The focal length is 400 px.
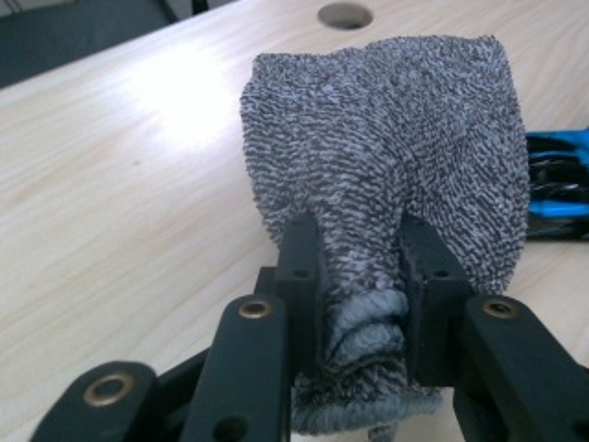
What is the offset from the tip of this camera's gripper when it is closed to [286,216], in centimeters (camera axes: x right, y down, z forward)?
(-1.8, -0.9, 0.5)

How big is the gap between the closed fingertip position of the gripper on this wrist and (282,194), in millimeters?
26

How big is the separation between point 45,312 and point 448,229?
190mm

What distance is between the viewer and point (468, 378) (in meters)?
0.07

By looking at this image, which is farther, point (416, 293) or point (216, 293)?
point (216, 293)

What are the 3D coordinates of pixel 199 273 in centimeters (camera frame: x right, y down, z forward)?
(-4.8, 2.7, 20.7)

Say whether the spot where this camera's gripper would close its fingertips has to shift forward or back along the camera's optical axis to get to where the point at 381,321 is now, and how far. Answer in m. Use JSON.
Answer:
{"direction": "back", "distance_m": 0.027}

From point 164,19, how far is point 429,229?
0.84m

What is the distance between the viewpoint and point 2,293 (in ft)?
0.67

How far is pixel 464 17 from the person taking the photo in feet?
1.14

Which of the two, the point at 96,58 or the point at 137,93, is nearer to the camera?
the point at 137,93

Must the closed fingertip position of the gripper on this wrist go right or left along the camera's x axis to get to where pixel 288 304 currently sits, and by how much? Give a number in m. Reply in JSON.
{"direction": "left", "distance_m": 0.017}

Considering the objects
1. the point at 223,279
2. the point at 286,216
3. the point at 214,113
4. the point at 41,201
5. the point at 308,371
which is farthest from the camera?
the point at 214,113

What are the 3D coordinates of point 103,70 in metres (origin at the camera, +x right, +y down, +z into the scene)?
(-0.144, -0.114, 0.311)

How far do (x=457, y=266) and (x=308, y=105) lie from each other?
0.225 feet

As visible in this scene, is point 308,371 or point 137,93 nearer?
point 308,371

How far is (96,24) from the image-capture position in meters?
0.76

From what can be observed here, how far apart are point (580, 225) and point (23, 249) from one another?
0.29 metres

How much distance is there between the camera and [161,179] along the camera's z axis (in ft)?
0.81

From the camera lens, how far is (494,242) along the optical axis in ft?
0.35

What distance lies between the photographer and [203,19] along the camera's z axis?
35.2 centimetres

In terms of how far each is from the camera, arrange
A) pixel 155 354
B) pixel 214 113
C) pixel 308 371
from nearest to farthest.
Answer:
pixel 308 371 < pixel 155 354 < pixel 214 113

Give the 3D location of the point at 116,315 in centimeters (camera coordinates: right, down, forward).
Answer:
(-8.5, 4.5, 19.6)

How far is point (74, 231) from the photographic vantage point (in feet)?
0.74

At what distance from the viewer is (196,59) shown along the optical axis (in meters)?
0.32

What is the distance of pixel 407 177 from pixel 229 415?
0.08 m

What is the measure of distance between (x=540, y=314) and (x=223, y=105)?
23.2 centimetres
